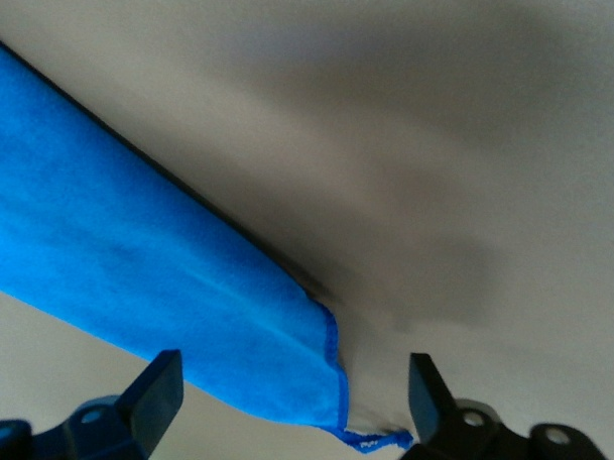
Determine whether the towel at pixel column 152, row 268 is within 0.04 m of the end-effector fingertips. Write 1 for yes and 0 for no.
0
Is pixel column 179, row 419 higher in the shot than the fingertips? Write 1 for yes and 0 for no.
0
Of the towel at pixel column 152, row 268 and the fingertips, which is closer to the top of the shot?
the towel at pixel column 152, row 268
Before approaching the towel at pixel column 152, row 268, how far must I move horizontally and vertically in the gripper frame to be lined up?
left: 0.068 m and up: 0.035 m
